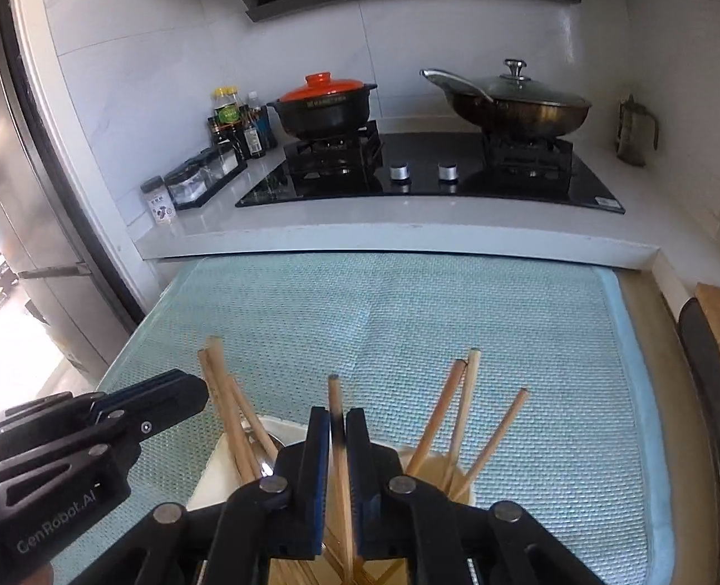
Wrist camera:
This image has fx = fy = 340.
camera-nearest of the point at (185, 447) and the point at (463, 154) - The point at (185, 447).
the point at (566, 87) distance from lens - 69.7 cm.
the point at (181, 121) camera range - 75.5 cm.
